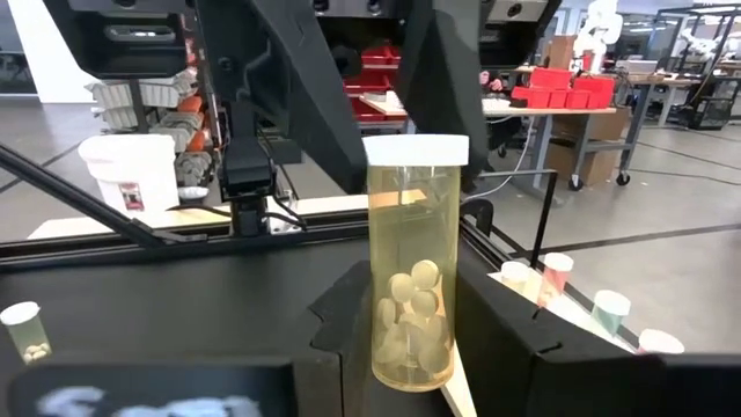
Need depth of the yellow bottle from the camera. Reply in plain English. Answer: It's roughly 90 millimetres from the lens.
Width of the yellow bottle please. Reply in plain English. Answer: 21 millimetres wide.
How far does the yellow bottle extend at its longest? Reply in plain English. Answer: It measures roughly 62 millimetres.
